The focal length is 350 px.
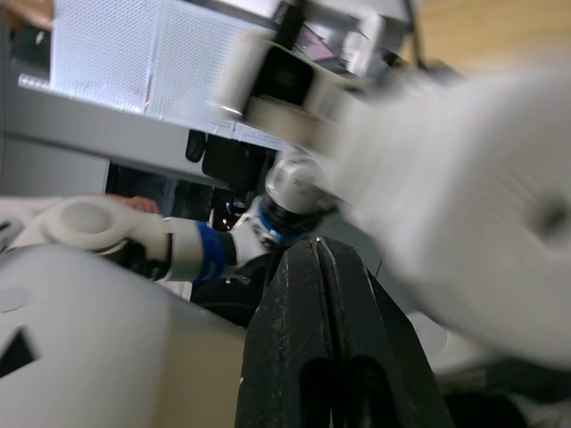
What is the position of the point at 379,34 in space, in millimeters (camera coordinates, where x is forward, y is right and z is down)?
(833, 229, -441)

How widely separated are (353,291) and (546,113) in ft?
0.165

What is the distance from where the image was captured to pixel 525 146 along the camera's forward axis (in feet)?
0.221

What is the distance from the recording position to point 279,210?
0.348 m

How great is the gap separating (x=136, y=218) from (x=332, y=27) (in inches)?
37.26

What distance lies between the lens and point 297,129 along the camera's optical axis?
17.8 cm

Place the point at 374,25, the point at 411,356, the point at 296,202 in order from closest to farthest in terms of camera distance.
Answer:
the point at 411,356
the point at 296,202
the point at 374,25

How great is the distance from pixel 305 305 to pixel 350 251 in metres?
0.021

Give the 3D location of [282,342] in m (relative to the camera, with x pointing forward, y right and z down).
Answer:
(0.061, -0.001, 0.022)

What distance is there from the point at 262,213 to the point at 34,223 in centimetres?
20.7

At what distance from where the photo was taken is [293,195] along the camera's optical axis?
0.328 meters

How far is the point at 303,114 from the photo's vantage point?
0.176 meters

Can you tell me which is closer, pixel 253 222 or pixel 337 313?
pixel 337 313

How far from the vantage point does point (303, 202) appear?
0.332 m

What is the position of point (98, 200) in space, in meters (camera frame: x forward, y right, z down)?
(0.343, -0.186, -0.015)

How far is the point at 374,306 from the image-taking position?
67 millimetres

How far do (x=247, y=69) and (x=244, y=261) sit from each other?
0.249m

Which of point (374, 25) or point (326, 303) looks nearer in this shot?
point (326, 303)

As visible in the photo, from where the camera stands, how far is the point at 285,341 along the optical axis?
0.061 m

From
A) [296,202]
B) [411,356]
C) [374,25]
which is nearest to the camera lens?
[411,356]

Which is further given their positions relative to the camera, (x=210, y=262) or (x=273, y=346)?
(x=210, y=262)

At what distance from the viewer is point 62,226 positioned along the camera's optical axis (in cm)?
29.5

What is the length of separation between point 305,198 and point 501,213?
10.21 inches
